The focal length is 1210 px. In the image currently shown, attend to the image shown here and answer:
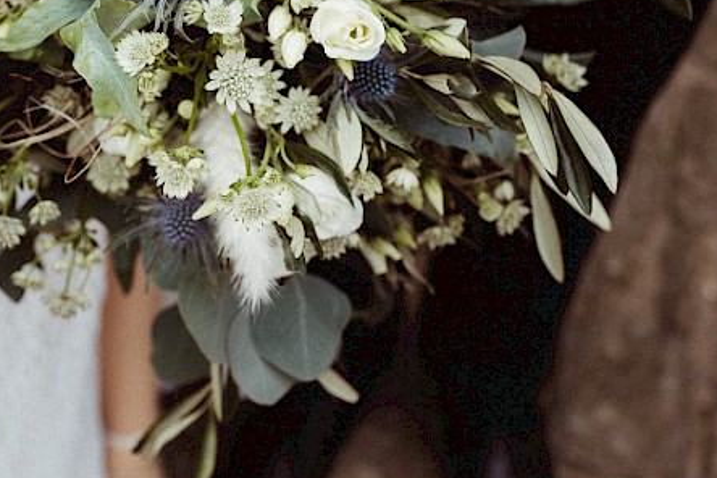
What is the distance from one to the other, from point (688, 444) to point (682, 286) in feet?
1.09

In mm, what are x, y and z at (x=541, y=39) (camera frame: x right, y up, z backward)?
(213, 235, -1460)

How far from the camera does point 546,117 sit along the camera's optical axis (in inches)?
36.2

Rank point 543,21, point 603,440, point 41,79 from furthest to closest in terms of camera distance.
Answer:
1. point 603,440
2. point 543,21
3. point 41,79

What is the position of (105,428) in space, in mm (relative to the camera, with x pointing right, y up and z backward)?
(-384, -289, -1818)

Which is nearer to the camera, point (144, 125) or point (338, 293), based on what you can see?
point (144, 125)

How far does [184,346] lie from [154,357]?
0.11 ft

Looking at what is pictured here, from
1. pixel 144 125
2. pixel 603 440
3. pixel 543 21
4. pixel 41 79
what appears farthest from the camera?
pixel 603 440

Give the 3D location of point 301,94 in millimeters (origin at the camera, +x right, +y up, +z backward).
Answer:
(-41, 102, -861)

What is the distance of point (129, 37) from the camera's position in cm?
82

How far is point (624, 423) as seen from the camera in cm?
218

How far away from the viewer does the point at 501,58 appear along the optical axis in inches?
34.9

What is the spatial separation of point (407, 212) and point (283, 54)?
28 cm

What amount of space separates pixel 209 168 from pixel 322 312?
0.20 metres

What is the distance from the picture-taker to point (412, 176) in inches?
36.9

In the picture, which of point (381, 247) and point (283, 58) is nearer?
point (283, 58)

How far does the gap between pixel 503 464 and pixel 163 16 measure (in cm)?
131

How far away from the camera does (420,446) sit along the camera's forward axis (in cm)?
217

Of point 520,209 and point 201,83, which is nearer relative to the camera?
point 201,83

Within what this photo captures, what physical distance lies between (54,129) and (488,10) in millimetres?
368

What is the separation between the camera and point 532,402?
6.40 ft

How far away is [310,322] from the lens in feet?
3.31

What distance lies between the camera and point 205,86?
2.79 ft
